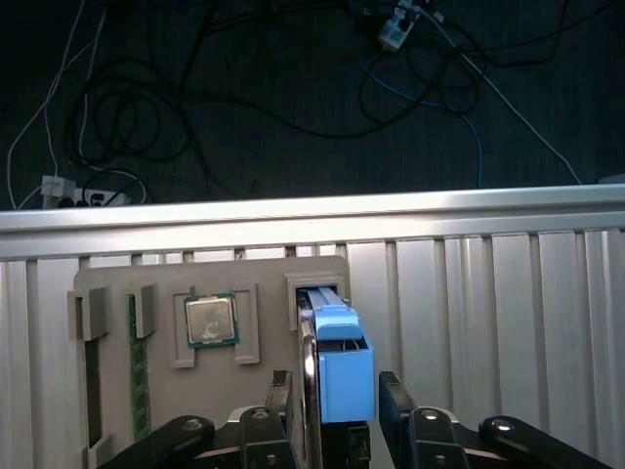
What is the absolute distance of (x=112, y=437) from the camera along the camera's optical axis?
0.920 feet

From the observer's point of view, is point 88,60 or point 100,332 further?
point 88,60

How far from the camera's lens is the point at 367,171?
3.808 feet

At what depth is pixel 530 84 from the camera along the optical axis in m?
1.186

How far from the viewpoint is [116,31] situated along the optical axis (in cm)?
113.4

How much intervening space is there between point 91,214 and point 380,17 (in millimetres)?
1150

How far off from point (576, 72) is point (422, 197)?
1.248m

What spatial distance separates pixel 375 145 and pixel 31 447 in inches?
41.69

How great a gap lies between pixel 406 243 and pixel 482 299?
0.076 meters

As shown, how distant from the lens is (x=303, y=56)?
1153 mm

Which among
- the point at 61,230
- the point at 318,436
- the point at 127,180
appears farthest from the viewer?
the point at 127,180

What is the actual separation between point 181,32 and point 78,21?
306mm

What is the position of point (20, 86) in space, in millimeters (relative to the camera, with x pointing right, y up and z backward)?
(-862, 449, -1126)

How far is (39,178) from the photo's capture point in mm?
1121

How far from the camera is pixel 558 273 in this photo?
31.0 centimetres

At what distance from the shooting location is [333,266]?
0.293m

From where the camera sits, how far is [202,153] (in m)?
1.138

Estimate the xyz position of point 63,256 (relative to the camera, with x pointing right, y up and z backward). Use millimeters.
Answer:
(-192, -13, -295)

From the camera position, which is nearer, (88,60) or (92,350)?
(92,350)

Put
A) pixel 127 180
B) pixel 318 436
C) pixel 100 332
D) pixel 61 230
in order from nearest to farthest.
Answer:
pixel 318 436, pixel 100 332, pixel 61 230, pixel 127 180

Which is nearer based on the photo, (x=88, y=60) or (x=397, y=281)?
(x=397, y=281)

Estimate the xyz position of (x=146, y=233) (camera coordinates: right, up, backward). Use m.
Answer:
(-0.128, 0.005, -0.297)

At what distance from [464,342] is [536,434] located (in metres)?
0.214
